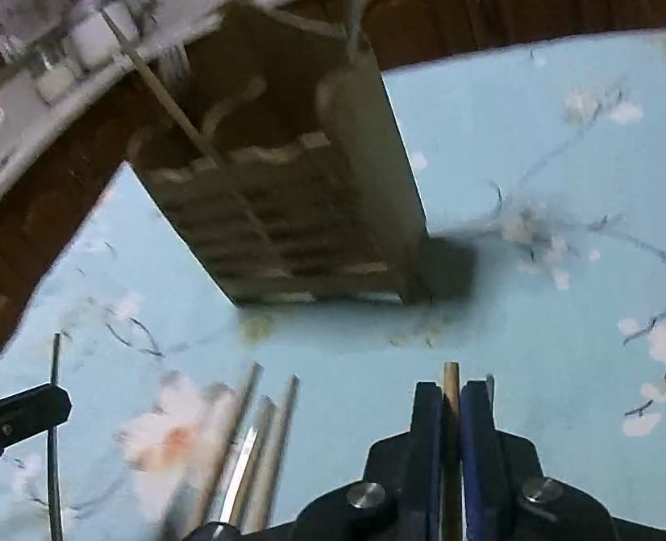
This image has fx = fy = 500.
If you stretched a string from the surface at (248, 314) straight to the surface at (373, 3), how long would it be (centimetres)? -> 106.6 cm
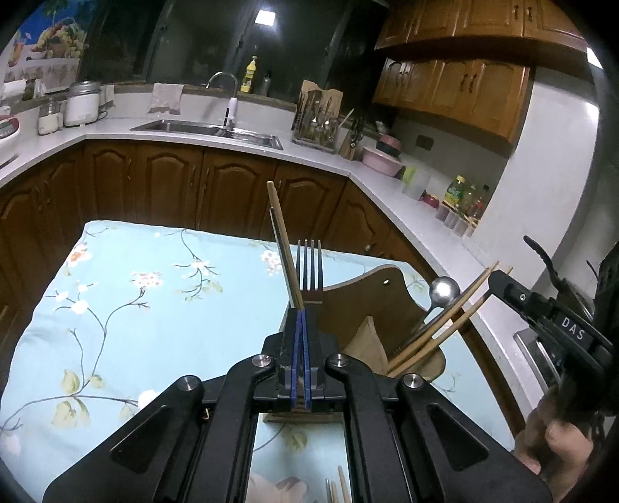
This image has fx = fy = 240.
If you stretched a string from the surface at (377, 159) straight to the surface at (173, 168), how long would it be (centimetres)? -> 120.3 cm
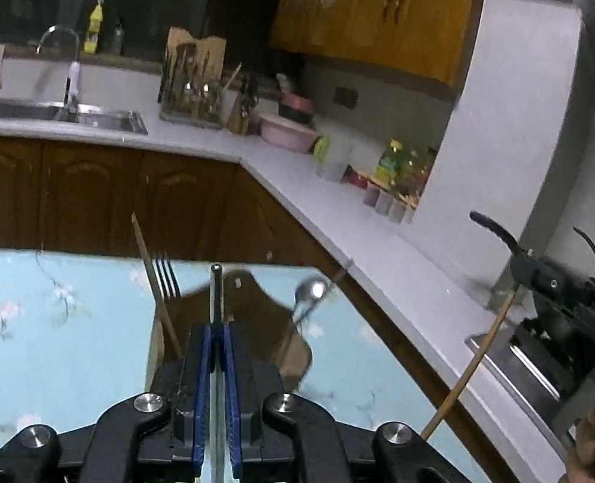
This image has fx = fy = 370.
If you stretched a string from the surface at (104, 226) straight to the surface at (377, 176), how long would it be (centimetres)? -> 104.9 cm
